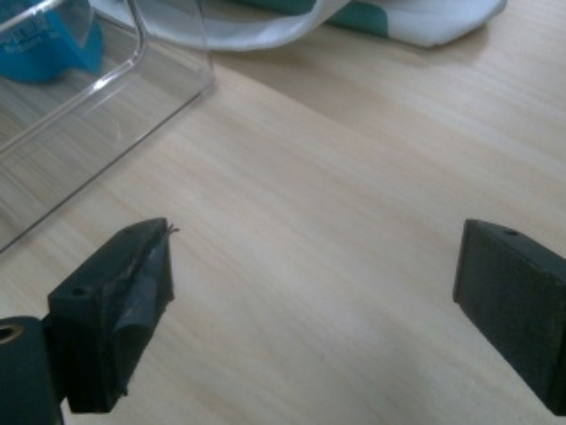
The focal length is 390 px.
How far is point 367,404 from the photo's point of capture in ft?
0.388

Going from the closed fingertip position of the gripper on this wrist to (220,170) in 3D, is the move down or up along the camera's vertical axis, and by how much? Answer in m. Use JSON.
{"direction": "up", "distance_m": 0.025}

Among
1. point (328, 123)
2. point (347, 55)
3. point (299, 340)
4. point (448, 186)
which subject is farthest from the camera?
point (347, 55)

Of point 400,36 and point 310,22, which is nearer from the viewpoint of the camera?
point 310,22

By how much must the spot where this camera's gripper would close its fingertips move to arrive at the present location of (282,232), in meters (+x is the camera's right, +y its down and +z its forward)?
(-0.007, 0.001, 0.038)

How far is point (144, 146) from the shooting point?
0.177m

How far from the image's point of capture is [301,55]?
0.206 m

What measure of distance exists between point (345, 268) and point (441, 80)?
4.52 inches

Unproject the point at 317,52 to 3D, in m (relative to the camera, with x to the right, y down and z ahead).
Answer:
(0.019, -0.086, 0.208)

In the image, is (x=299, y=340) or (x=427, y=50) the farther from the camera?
(x=427, y=50)

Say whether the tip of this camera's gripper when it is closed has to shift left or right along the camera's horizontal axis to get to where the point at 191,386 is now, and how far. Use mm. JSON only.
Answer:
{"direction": "left", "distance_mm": 36}

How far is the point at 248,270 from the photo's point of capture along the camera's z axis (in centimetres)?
14.3

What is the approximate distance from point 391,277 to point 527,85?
127mm

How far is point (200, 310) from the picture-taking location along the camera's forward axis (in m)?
0.135

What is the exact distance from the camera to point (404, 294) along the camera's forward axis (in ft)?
0.445

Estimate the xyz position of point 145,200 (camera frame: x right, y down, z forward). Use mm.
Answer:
(-58, -5, 162)

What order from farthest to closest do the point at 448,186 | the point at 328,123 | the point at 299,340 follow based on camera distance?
the point at 328,123
the point at 448,186
the point at 299,340

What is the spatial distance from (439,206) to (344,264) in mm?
47

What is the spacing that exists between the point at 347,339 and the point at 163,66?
168mm

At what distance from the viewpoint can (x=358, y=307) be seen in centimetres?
13.4

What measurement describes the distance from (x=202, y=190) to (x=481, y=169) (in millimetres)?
118

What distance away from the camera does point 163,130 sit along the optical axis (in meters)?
0.182

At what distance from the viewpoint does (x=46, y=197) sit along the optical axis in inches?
6.46

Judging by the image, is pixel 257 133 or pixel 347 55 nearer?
pixel 257 133

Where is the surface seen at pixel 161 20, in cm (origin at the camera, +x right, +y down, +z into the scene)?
(-6.9, -11.0, 21.8)

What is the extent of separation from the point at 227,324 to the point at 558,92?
187 millimetres

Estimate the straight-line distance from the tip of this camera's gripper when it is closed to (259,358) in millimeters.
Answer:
47
